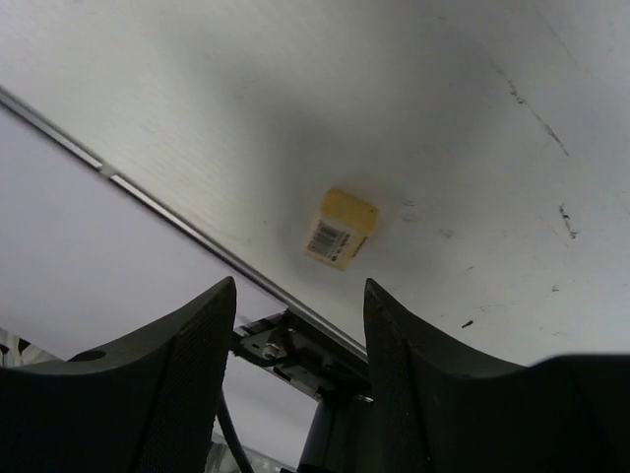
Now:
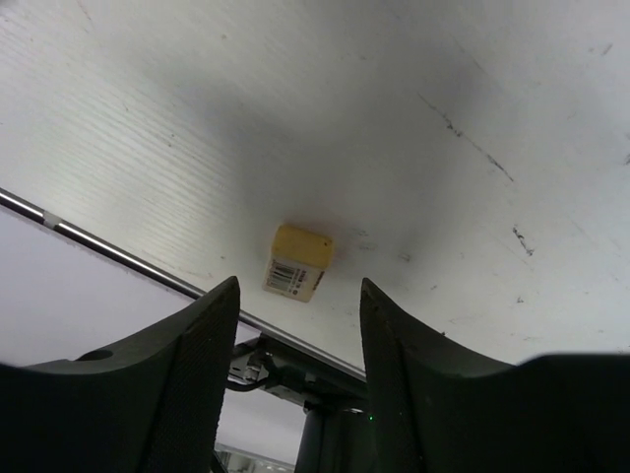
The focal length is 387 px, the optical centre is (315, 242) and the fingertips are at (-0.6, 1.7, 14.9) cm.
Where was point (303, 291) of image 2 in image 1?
[342, 257]
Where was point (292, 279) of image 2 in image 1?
[335, 243]
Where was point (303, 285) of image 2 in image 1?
[344, 250]
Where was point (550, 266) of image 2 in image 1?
[593, 252]
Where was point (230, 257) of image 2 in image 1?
[272, 222]
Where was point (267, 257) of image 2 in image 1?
[311, 220]
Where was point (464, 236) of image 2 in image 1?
[509, 213]
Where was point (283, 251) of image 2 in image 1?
[330, 213]
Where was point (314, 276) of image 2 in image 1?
[356, 241]
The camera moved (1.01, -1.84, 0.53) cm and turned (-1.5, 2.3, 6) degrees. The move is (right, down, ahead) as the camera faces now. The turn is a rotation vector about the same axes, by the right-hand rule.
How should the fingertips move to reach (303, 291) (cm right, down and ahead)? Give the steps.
Same point in image 1: (342, 257)
Lens distortion: small
With the camera's turn undone = (342, 257) rotated by (1.5, -2.3, -6) degrees = (327, 245)
Disparity in y = 245 − 291 = -46 px
Pixels from centre = 245 − 242 = 3 px
Depth = (focal length × move down − pixels from centre × move ahead) ÷ disparity = (387 × (-1.84) − 3 × 0.53) ÷ (-46) = (-712.08 − 1.59) ÷ (-46) = -713.67 ÷ (-46) = 15.5 cm
Right of the camera = (x − centre x) × depth ÷ focal length = (303 − 315) × 15.5 ÷ 387 = -0.5 cm
Down from the camera = (y − centre y) × depth ÷ focal length = (291 − 242) × 15.5 ÷ 387 = 2.0 cm
From the fingertips = (right, down, depth) − fingertips = (-0.5, 2.0, 15.5) − (-0.6, 1.7, 14.9) = (0.1, 0.3, 0.6) cm
Between the fingers? yes
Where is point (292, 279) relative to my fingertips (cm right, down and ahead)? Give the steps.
Same point in image 1: (335, 243)
Lens distortion: small
With the camera's turn undone = (335, 243) rotated by (1.5, -2.3, -6) degrees = (319, 232)
Disparity in y = 232 − 279 = -47 px
Pixels from centre = 232 − 242 = -10 px
Depth = (focal length × move down − pixels from centre × move ahead) ÷ disparity = (387 × (-1.84) − (-10) × 0.53) ÷ (-47) = (-712.08 − (-5.3)) ÷ (-47) = -706.78 ÷ (-47) = 15.0 cm
Right of the camera = (x − centre x) × depth ÷ focal length = (292 − 315) × 15.0 ÷ 387 = -0.9 cm
Down from the camera = (y − centre y) × depth ÷ focal length = (279 − 242) × 15.0 ÷ 387 = 1.4 cm
From the fingertips = (right, down, depth) − fingertips = (-0.9, 1.4, 15.0) − (-0.6, 1.7, 14.9) = (-0.3, -0.3, 0.1) cm
Between the fingers? yes
